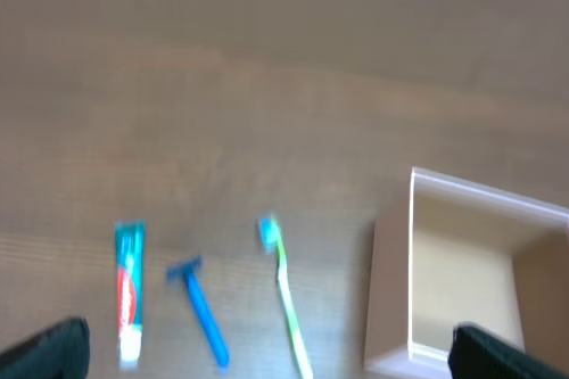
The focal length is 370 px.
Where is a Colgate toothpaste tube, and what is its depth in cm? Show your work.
Position in the image: (128, 229)
Edge pixels: (130, 222), (130, 368)
Size in the image = 368 - 222 = 146 px
Real size ≈ 15.4 cm
Depth = focal length * real size / size in the image = 370 * 15.4 / 146 = 39.0 cm
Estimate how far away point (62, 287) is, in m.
0.38
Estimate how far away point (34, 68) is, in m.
0.53
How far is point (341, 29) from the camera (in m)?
0.57
